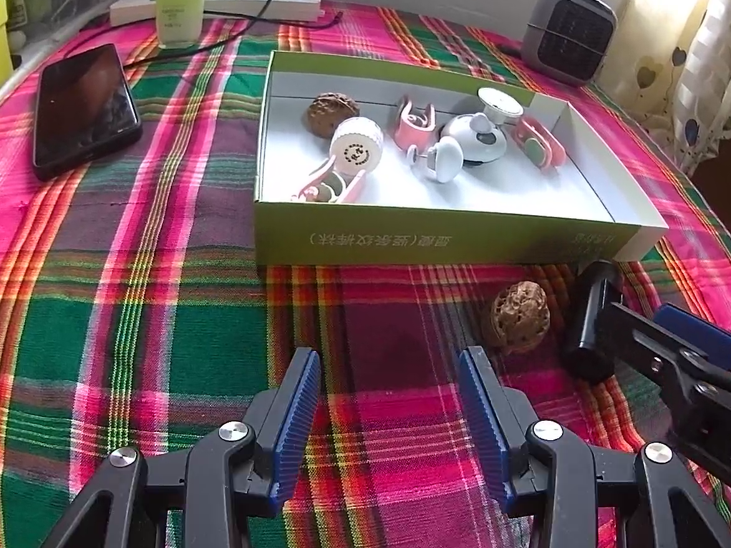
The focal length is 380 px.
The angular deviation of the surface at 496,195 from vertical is 89 degrees.
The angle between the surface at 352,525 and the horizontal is 0 degrees.
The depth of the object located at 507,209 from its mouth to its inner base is 36 mm.
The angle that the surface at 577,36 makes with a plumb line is 6 degrees.
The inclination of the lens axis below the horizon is 52 degrees.
